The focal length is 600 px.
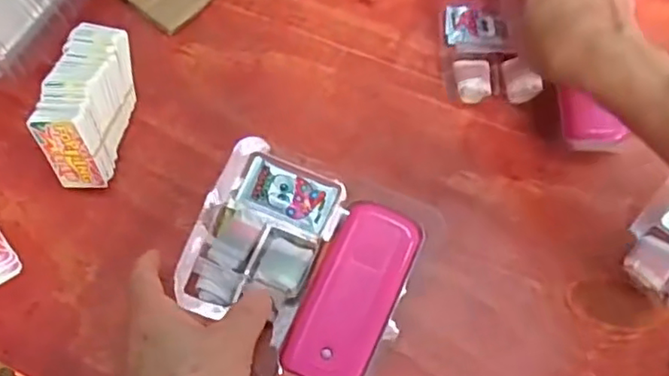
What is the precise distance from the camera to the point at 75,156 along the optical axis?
1.214 ft

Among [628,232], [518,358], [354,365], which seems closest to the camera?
[354,365]

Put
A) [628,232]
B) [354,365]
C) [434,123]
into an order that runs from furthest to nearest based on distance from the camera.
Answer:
[434,123], [628,232], [354,365]

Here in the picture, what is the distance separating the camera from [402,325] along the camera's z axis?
0.355 m

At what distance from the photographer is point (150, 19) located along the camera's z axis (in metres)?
0.456

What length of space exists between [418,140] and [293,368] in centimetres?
18.5

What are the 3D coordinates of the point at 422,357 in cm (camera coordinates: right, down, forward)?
(5.2, 10.1, 34.7)

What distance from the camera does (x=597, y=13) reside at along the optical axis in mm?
357

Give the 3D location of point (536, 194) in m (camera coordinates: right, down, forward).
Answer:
(0.133, 0.007, 0.404)

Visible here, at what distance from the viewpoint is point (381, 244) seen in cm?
34.4

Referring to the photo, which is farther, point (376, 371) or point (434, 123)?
point (434, 123)

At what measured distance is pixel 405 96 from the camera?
1.441 feet

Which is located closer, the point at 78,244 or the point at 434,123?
the point at 78,244

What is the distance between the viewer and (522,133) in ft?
1.381

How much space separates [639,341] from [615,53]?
16.8 centimetres

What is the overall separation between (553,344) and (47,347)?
0.299 meters

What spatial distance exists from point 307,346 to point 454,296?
0.101 metres

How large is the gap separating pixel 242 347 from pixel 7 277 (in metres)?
0.174

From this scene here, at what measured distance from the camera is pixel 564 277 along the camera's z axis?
0.379 meters

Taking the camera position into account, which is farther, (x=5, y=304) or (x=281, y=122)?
(x=281, y=122)

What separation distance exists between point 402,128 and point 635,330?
0.197 metres

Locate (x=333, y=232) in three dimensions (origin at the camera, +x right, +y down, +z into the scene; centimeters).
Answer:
(-0.1, 2.7, 34.6)

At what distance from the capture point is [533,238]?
38.9cm
